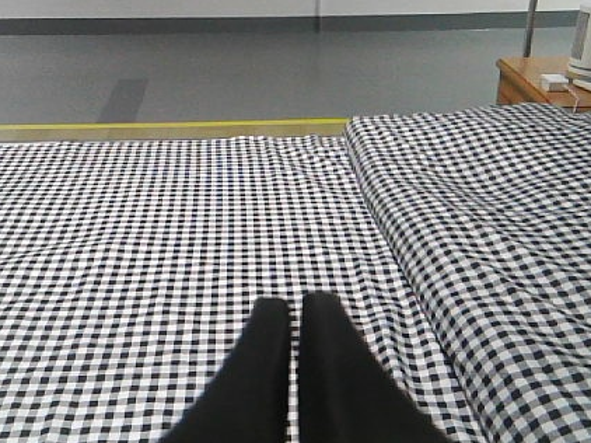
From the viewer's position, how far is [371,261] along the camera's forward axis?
1.02 meters

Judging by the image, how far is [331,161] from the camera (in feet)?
4.38

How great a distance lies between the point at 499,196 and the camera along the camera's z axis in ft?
3.51

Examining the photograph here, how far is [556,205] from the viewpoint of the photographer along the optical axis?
1.02m

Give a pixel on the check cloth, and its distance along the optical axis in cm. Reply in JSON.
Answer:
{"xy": [116, 269], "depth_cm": 99.7}

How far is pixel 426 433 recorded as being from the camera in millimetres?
77

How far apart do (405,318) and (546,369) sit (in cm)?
22.6

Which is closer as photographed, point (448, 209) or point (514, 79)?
point (448, 209)

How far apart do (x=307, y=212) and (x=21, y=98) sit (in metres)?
2.42

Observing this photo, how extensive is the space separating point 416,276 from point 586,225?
247mm

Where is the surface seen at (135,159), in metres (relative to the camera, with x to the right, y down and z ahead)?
(-0.314, -0.122, 1.357)

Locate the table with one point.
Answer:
(559, 98)

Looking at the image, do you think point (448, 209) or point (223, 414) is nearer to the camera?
point (223, 414)

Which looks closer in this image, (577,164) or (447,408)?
(447,408)

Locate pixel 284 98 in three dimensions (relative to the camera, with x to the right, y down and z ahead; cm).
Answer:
(-4.8, -56.0, 313.9)

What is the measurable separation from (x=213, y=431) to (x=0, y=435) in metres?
0.72

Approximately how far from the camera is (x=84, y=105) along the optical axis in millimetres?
3064

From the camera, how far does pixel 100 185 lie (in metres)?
1.25

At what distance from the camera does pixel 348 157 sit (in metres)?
1.35
